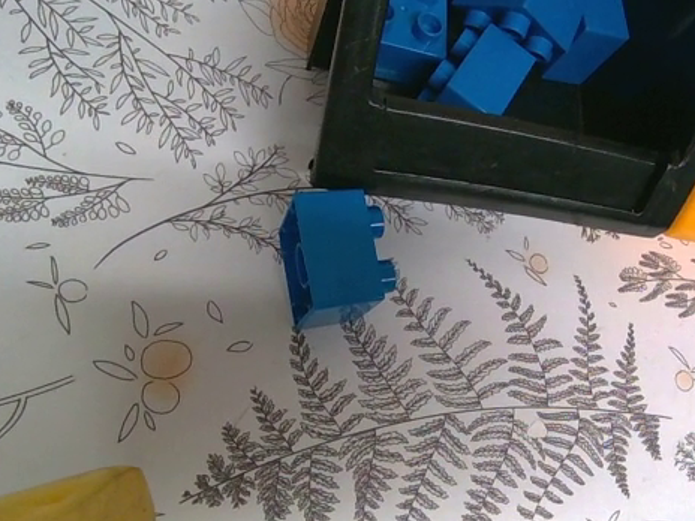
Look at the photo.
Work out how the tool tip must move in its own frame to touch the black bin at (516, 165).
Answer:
right: 2.3 cm, up: 2.6 cm and forward: 9.9 cm
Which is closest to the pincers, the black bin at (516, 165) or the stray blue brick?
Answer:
stray blue brick
